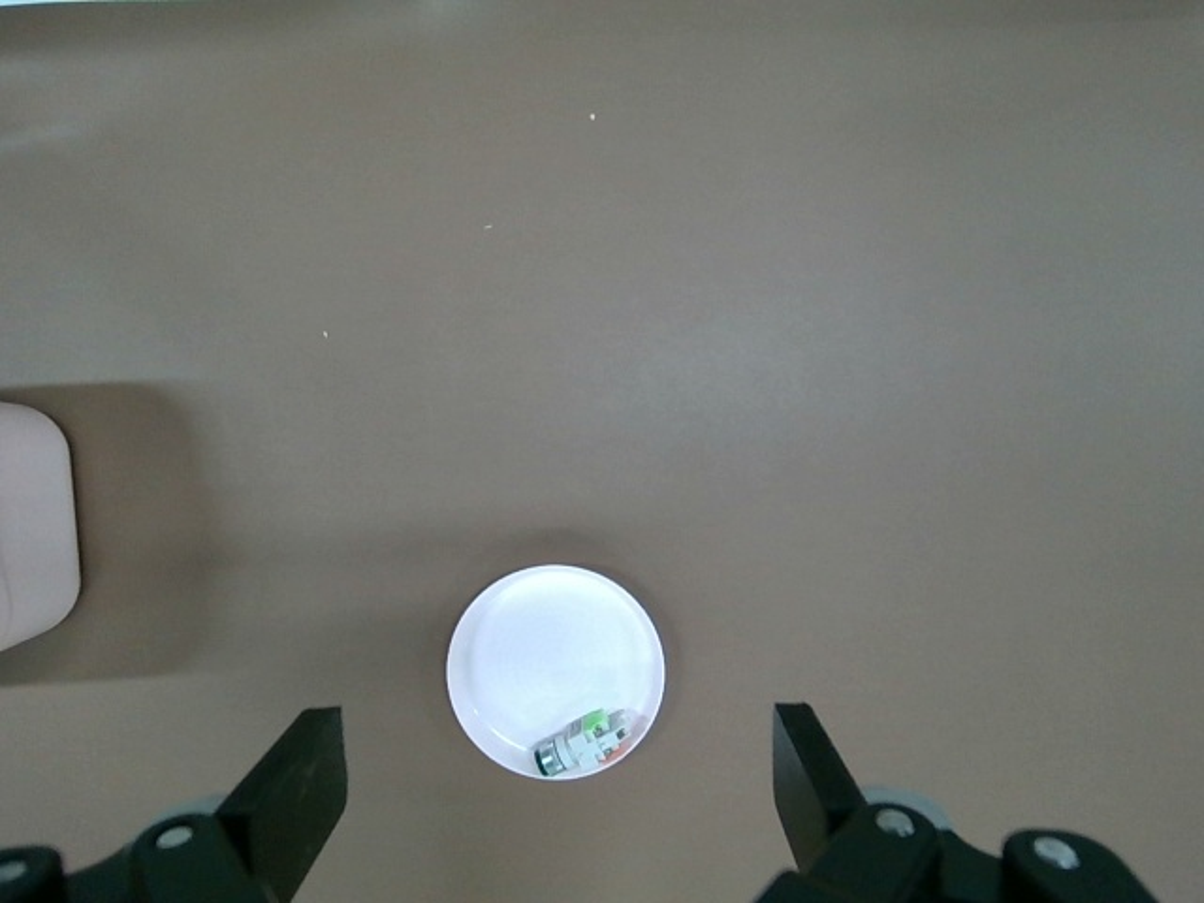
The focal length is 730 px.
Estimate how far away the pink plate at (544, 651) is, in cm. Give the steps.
Physical size ≈ 18.5 cm
Opposite edges: (446, 672), (665, 672)
Apparent size = 665 - 446 = 219 px
Depth = focal length · physical size / apparent size = 730 · 18.5 / 219 = 61.7 cm
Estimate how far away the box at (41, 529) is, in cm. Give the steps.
Physical size ≈ 18.2 cm
Opposite edges: (41, 412), (41, 634)
Apparent size = 634 - 412 = 222 px
Depth = focal length · physical size / apparent size = 730 · 18.2 / 222 = 59.8 cm
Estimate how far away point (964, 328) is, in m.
0.62
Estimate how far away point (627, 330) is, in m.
0.62
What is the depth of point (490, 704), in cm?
62.6
